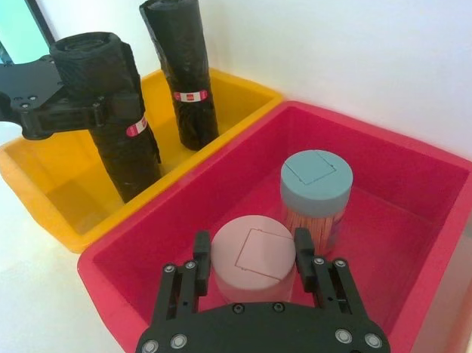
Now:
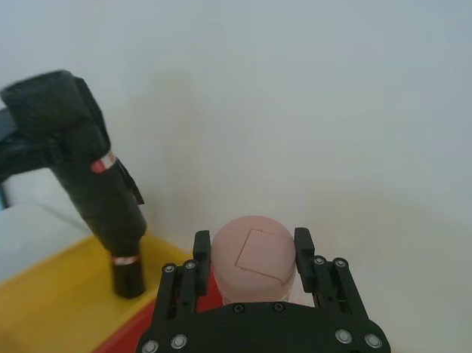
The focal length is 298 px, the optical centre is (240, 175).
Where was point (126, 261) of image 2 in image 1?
[193, 98]
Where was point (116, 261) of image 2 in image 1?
[181, 98]
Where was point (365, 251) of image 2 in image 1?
out of view
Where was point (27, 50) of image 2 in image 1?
out of view
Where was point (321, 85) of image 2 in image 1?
out of view
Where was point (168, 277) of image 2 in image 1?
on the gripper
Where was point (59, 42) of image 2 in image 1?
out of view
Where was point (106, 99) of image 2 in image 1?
out of view
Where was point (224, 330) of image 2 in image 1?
on the gripper
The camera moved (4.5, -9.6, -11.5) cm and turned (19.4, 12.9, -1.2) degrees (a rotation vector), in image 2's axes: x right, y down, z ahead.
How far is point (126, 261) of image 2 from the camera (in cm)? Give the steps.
Match in image 1: (193, 98)
Lens distortion: small
With the camera's turn undone = (193, 98) rotated by (-19.4, -12.9, 1.2) degrees = (123, 198)
Disparity in y = 198 − 261 = -63 px
Pixels from centre = 198 − 175 = 23 px
Depth = (focal length × move down − pixels from centre × move ahead) / disparity = (298 × (-9.6) − 23 × (-11.5)) / (-63) = (-2860.8 − (-264.5)) / (-63) = -2596.3 / (-63) = 41.2 cm
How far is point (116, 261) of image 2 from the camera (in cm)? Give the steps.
Match in image 1: (181, 98)
Lens distortion: small
With the camera's turn undone = (181, 98) rotated by (-19.4, -12.9, 1.2) degrees = (110, 197)
Disparity in y = 197 − 261 = -64 px
Pixels from centre = 197 − 175 = 22 px
Depth = (focal length × move down − pixels from centre × move ahead) / disparity = (298 × (-9.6) − 22 × (-11.5)) / (-64) = (-2860.8 − (-253)) / (-64) = -2607.8 / (-64) = 40.7 cm
